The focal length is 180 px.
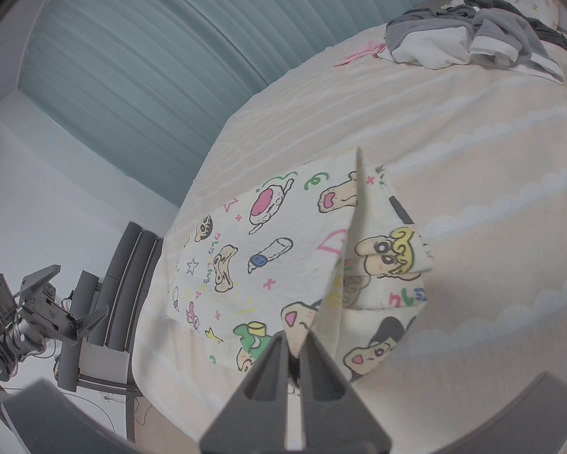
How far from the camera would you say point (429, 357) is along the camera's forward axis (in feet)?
0.230

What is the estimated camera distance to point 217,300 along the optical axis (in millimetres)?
147

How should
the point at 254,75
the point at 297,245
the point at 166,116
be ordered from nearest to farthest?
the point at 297,245 < the point at 254,75 < the point at 166,116

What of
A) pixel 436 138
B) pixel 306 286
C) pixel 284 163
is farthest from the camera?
pixel 284 163

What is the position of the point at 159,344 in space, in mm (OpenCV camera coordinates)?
(-237, 217, 260)

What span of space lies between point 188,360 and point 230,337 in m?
0.145

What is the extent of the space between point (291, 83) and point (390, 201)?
2.521 feet

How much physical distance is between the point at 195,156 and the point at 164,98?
0.601 m

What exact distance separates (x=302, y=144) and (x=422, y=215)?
0.746ft

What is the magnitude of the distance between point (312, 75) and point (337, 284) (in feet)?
2.390

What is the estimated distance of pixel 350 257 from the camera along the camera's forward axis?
125 millimetres

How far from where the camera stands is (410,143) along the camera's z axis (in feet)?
0.524

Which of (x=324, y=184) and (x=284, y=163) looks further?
(x=284, y=163)

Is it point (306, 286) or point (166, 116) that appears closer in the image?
point (306, 286)

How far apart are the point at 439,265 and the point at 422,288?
2.3 cm

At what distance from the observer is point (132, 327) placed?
1.130 metres

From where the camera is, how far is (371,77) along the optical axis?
0.284m

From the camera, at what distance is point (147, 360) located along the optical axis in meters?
0.263

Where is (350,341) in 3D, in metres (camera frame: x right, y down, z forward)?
(0.041, 0.069, 0.094)

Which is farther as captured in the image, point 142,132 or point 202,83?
point 142,132

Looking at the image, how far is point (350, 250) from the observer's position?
126mm

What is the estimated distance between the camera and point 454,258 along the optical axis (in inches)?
3.54

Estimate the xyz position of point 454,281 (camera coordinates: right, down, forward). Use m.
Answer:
(0.107, 0.033, 0.084)
